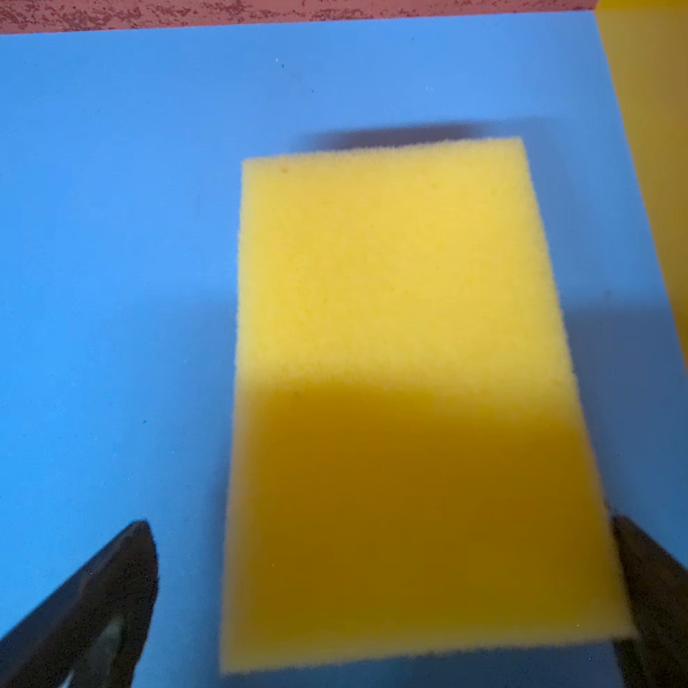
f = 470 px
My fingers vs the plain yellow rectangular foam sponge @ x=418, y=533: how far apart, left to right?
right by 0.8 centimetres

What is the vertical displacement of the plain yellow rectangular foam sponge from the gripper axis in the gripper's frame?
up by 1.2 centimetres

